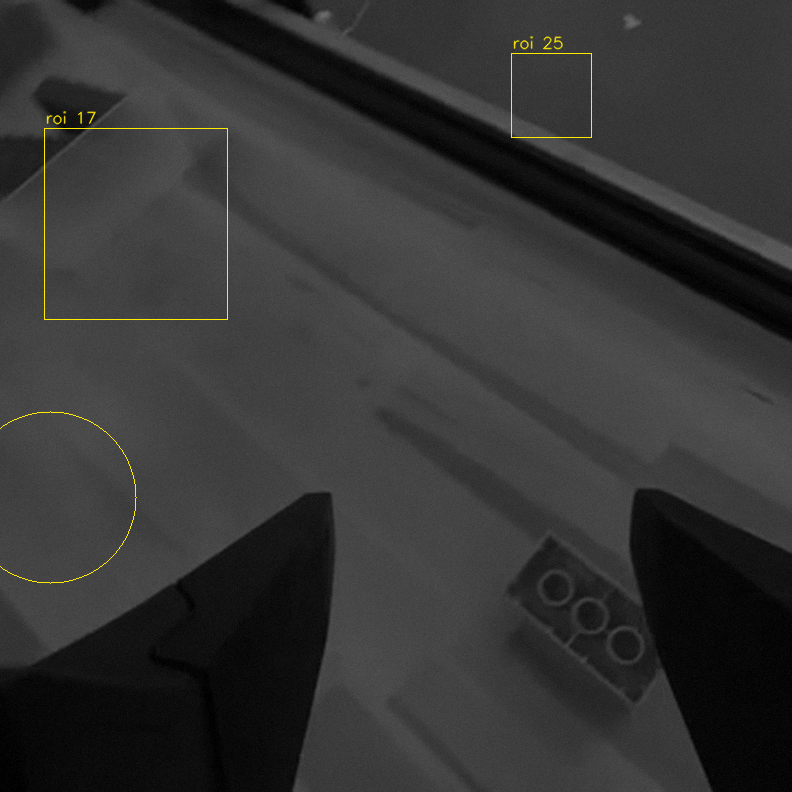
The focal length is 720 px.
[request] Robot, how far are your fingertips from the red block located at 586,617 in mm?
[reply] Approx. 186mm
